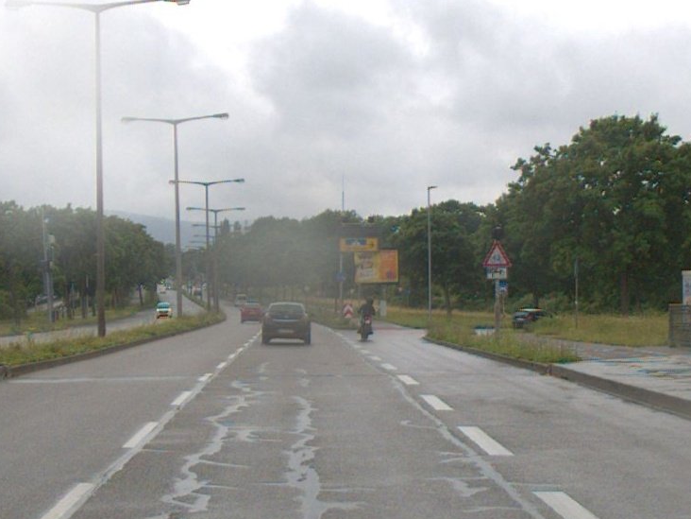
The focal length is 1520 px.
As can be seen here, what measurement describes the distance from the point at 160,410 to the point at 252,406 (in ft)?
5.64

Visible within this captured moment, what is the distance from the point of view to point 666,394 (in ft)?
72.8

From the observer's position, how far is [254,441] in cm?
1580

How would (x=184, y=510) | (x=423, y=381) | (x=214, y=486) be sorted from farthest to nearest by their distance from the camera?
1. (x=423, y=381)
2. (x=214, y=486)
3. (x=184, y=510)

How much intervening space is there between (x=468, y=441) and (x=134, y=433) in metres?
3.64

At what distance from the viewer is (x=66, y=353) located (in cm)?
3469

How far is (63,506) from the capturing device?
10.9 m

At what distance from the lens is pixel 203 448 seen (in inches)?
596

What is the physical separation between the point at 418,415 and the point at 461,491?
711cm

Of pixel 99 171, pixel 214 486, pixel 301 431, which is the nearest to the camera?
pixel 214 486

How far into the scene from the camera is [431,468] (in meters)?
13.7

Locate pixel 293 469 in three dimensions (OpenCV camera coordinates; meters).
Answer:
(-0.48, 1.82, 13.83)

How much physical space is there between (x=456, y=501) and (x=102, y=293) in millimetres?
35952

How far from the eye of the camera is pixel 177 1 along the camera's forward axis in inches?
1835

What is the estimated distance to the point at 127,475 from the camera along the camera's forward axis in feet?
42.1

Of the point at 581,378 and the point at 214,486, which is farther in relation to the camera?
the point at 581,378

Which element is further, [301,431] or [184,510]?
[301,431]

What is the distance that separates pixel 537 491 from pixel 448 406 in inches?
359

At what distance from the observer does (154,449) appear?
14.9 m

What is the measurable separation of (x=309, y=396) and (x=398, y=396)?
4.59ft

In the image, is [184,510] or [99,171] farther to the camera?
[99,171]

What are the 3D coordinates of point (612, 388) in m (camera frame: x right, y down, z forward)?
(4.54, 2.10, 26.08)

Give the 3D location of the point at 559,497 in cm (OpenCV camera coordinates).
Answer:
(164, 175, 1173)
